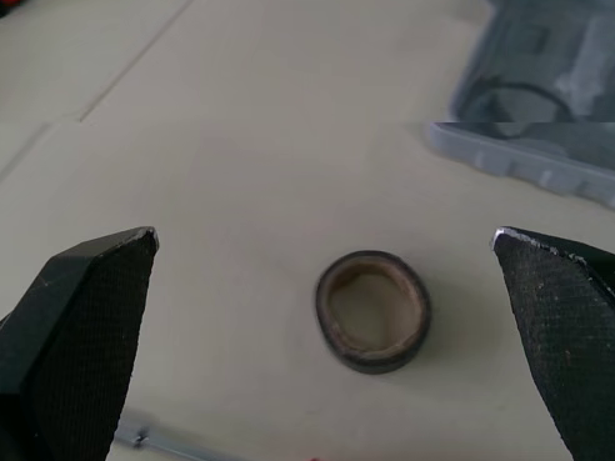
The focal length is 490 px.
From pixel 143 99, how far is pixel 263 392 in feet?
0.558

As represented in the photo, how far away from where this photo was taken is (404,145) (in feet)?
0.720

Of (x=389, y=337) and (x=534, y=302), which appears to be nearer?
(x=534, y=302)

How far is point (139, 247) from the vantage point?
0.091 m

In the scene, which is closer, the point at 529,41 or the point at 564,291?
the point at 564,291

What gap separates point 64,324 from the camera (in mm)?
61

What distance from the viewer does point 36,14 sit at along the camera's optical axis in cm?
31.3

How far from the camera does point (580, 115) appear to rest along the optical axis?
8.39 inches

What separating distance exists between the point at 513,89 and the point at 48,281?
0.212 metres

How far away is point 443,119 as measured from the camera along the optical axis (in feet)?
0.732

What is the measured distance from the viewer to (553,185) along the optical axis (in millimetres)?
201

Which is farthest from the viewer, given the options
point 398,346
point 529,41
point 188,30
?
point 188,30

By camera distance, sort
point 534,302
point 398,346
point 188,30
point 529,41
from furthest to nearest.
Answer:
point 188,30 > point 529,41 > point 398,346 > point 534,302

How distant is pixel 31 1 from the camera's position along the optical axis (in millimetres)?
321

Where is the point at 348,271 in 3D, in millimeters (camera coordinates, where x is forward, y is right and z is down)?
(192, 15, 16)

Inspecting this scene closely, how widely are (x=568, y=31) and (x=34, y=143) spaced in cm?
27.7

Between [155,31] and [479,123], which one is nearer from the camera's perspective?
[479,123]

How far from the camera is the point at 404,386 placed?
172 millimetres

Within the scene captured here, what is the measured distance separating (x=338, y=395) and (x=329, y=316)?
27mm

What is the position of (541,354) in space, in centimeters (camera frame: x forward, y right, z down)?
(8.8, 4.0, 2.1)

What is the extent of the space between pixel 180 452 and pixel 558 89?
0.696 feet

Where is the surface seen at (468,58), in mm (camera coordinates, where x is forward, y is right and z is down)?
(240, 78, -84)

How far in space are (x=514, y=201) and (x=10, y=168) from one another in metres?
0.245
